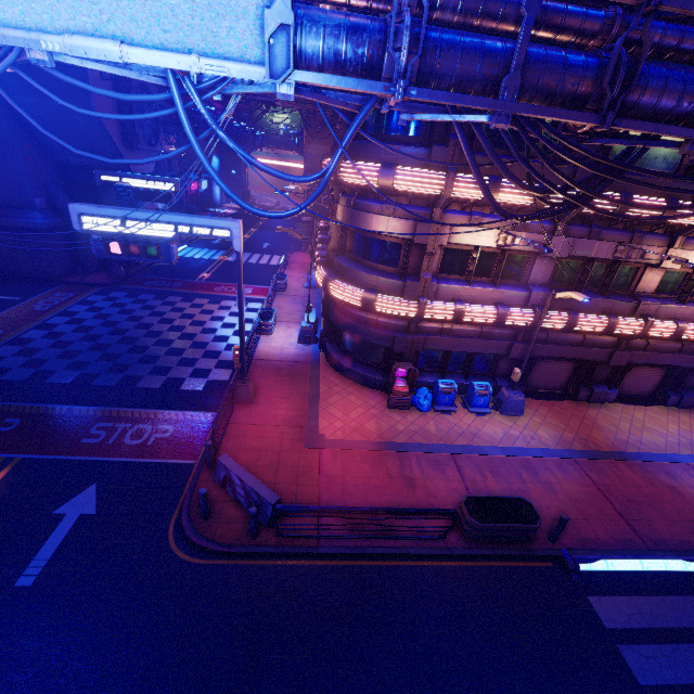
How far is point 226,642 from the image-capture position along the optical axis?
298 inches

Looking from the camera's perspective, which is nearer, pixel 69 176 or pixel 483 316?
pixel 483 316

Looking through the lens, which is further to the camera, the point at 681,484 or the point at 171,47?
the point at 681,484

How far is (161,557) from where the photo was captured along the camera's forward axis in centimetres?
895

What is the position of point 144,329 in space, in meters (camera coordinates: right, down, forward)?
(-11.51, -1.02, 19.75)

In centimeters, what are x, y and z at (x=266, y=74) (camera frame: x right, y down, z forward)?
(-158, -535, 680)

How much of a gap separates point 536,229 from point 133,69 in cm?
1397

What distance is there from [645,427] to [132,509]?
21007 millimetres

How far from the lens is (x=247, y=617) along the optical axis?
8008 mm

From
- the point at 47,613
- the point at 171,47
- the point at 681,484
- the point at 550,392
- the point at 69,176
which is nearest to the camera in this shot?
the point at 171,47

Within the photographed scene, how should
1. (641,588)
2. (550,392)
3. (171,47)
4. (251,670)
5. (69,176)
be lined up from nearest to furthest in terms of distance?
1. (171,47)
2. (251,670)
3. (641,588)
4. (550,392)
5. (69,176)

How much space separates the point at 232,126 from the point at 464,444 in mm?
53592

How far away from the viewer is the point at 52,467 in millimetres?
10992

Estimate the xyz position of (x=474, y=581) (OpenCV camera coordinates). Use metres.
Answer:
(3.41, 6.28, 9.28)

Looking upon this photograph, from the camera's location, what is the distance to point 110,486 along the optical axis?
10.6 metres

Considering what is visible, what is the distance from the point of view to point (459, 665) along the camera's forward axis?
7.65 metres

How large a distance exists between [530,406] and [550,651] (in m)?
10.4

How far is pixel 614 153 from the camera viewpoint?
12984 millimetres

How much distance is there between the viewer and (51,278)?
79.6ft

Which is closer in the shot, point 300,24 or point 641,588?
point 300,24

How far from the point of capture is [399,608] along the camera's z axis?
851 cm

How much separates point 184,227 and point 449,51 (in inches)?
351

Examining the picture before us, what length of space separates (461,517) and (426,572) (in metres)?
1.82
